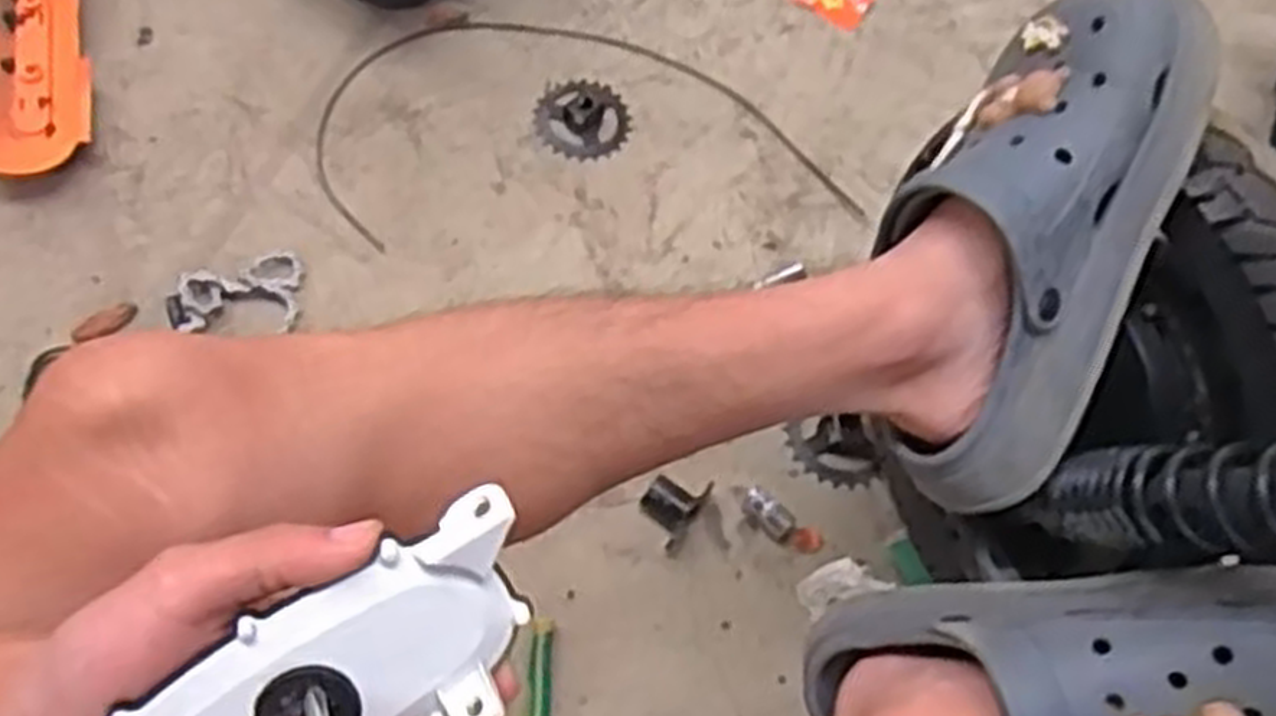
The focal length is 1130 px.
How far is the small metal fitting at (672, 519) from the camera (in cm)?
84.1
